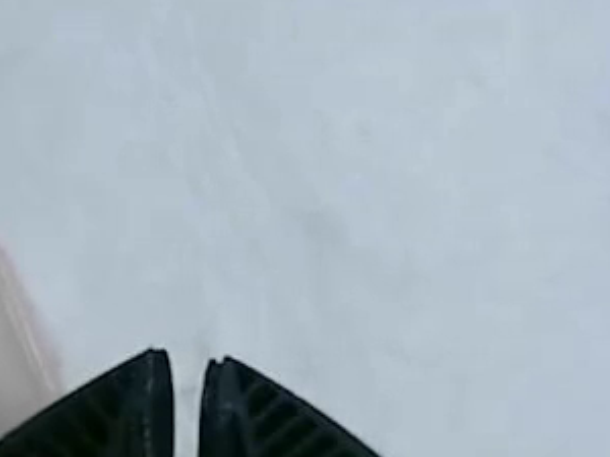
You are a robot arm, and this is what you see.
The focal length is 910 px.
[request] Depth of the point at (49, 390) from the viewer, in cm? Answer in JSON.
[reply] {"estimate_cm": 20.9}
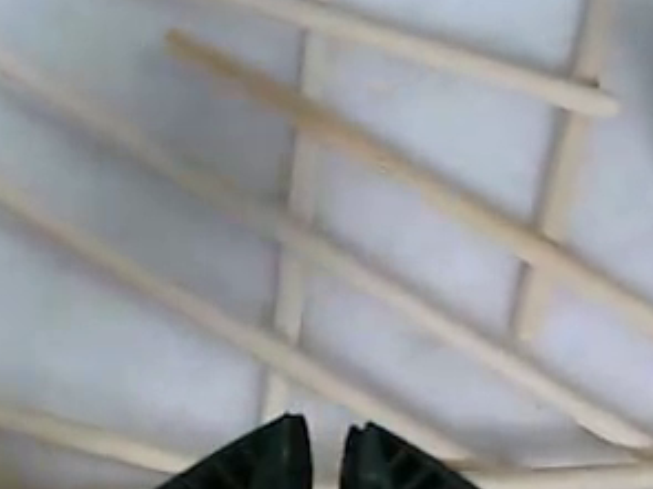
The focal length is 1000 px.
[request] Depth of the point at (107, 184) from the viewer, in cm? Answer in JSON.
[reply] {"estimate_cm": 20.2}
